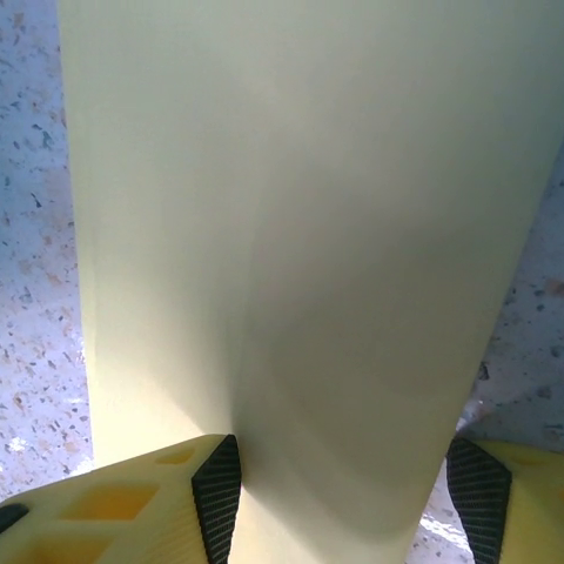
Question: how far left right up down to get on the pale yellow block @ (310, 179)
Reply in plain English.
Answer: Needs 7 mm to the left and 54 mm up to point at the pale yellow block @ (310, 179).

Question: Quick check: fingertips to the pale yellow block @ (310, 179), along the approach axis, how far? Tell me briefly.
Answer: Close to 10 mm.

